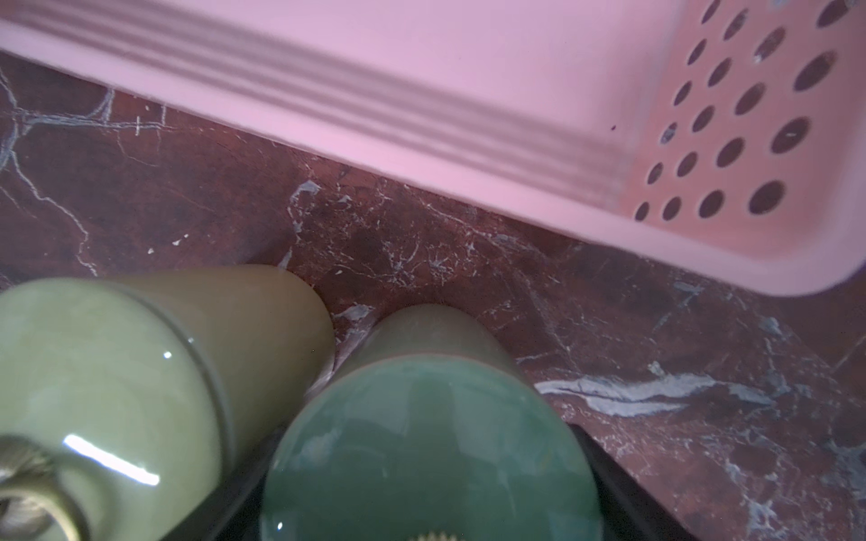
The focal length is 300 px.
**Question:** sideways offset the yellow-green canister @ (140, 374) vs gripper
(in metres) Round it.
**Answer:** left by 0.07

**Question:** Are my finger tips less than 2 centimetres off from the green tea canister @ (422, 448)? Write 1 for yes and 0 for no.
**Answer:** 0

